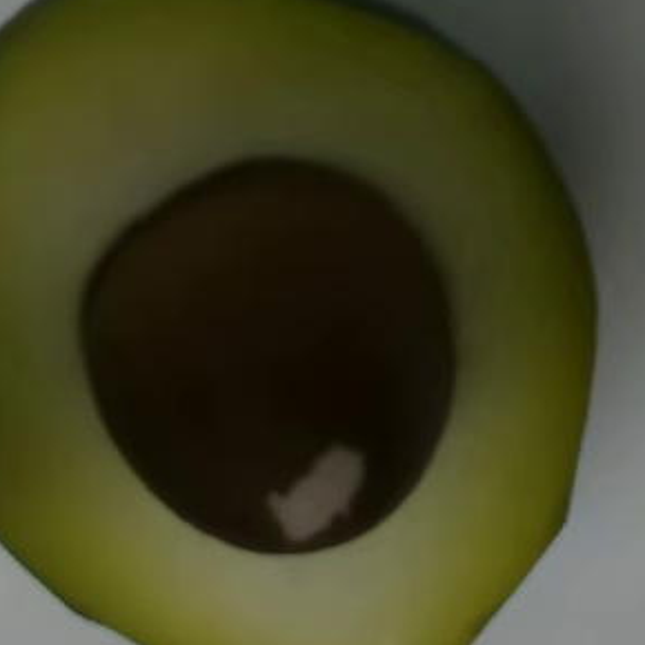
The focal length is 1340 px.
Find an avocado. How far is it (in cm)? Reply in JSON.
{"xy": [250, 283], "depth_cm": 12.0}
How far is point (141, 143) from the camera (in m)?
0.122
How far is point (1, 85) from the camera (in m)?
0.126
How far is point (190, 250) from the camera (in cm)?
12.1
